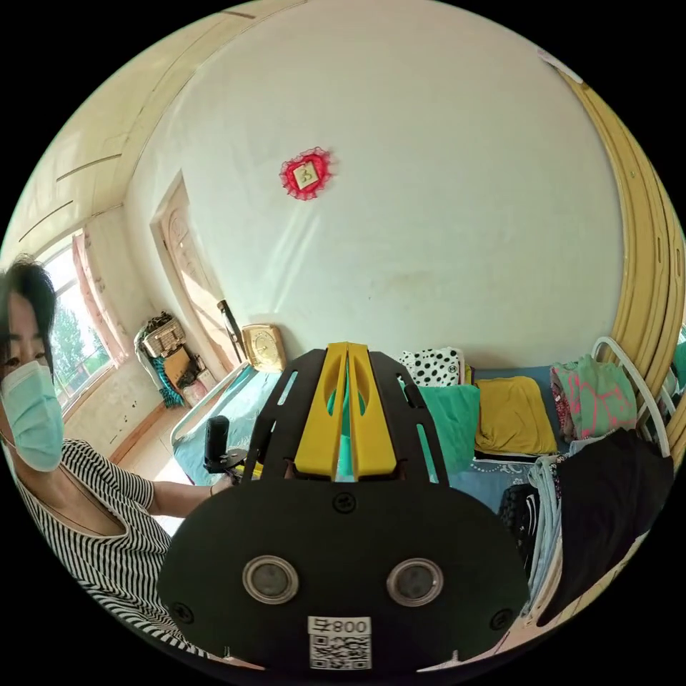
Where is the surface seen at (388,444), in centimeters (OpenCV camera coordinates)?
(1.7, 3.4, 6.5)

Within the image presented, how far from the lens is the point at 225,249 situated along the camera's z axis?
1.137m

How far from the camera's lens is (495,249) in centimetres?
57.7

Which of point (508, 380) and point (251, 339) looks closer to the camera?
point (508, 380)

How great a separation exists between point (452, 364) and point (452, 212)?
58.2cm

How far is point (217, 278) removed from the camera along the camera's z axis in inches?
52.57

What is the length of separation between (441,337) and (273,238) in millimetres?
1012

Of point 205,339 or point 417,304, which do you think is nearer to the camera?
point 417,304

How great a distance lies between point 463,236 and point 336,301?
2.194 ft

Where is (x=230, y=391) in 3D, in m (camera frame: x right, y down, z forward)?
(-0.809, 0.309, 1.303)

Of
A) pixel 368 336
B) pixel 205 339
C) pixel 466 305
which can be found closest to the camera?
pixel 466 305

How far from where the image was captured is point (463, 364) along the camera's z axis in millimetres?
724

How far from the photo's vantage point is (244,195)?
0.862 meters

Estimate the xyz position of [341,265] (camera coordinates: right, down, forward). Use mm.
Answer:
(-3, -393, 901)

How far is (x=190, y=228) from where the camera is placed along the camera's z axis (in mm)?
1176

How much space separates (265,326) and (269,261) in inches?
16.70

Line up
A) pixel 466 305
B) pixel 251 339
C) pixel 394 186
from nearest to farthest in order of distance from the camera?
1. pixel 394 186
2. pixel 466 305
3. pixel 251 339

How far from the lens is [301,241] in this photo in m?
0.909

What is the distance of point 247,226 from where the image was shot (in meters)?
0.971

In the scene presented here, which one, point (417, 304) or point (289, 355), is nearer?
point (417, 304)

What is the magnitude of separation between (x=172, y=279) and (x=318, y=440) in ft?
8.300

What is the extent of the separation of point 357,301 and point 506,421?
0.830m

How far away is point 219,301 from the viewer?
4.688 ft
